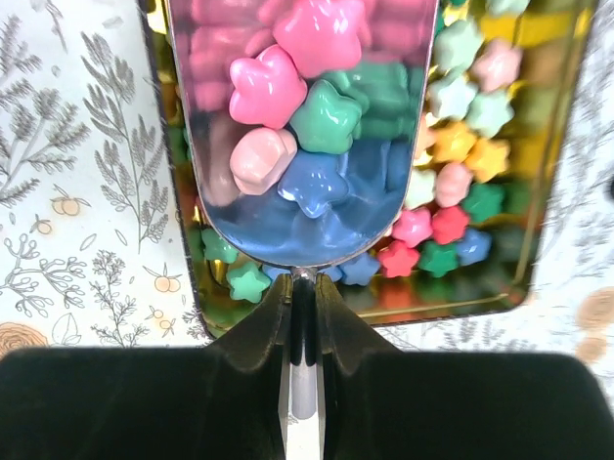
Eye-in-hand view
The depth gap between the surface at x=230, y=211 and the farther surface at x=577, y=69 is 47 millimetres.
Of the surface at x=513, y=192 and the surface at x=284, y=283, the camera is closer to the surface at x=284, y=283.
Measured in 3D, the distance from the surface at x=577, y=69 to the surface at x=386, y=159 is 114 millimetres.
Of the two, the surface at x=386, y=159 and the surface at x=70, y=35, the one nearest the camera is the surface at x=386, y=159.
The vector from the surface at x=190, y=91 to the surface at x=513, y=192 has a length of 177 millimetres.
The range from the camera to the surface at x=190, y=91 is 95 millimetres.
